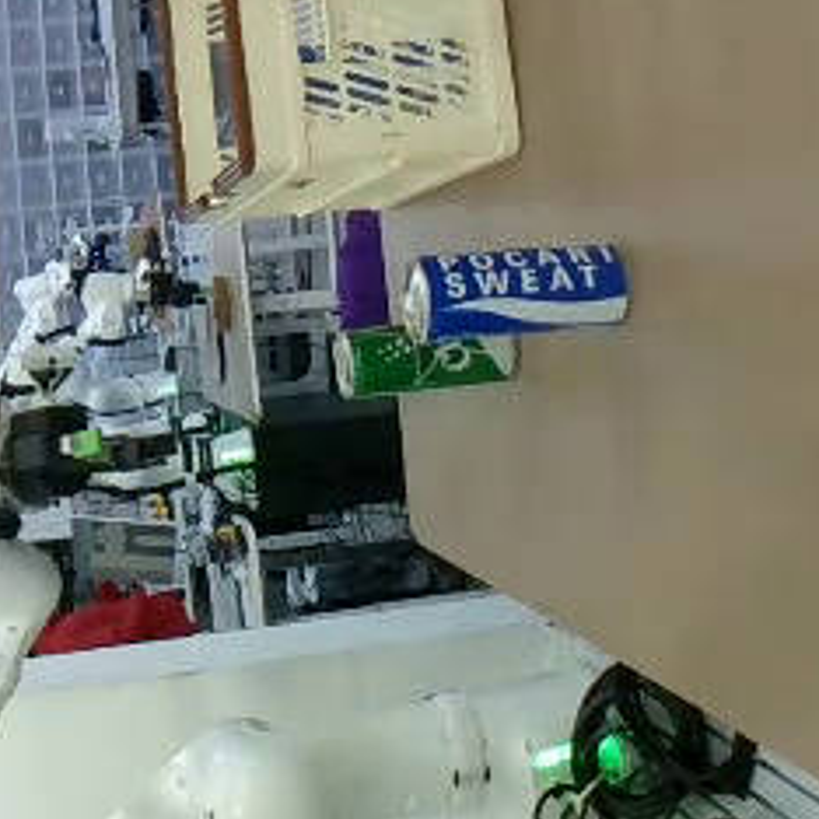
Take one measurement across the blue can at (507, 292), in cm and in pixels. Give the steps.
Real size ≈ 13.7 cm
Edge pixels: (402, 301), (626, 282)
Size in pixels = sqrt((626 - 402)^2 + (301 - 282)^2) = 225 px
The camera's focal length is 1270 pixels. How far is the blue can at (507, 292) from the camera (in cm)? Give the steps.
Distance = focal length * real size / size in pixels = 1270 * 13.7 / 225 = 77.3 cm
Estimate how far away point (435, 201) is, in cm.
107.7
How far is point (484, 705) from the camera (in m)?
1.154
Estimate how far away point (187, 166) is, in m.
1.209
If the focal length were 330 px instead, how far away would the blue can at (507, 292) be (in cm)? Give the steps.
Distance = focal length * real size / size in pixels = 330 * 13.7 / 225 = 20.1 cm
